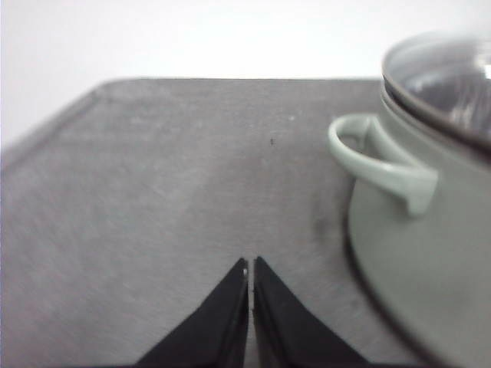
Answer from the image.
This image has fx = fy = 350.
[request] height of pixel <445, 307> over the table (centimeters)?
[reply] 5.9 cm
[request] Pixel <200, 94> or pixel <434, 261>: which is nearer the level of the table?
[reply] Pixel <200, 94>
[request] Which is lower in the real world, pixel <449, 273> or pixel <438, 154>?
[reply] Pixel <449, 273>
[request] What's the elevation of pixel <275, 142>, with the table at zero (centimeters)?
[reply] 0.0 cm
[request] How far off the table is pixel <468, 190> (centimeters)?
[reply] 12.7 cm
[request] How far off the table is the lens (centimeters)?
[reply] 21.4 cm
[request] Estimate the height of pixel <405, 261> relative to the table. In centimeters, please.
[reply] 6.8 cm
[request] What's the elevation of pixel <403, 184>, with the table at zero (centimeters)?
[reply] 12.0 cm
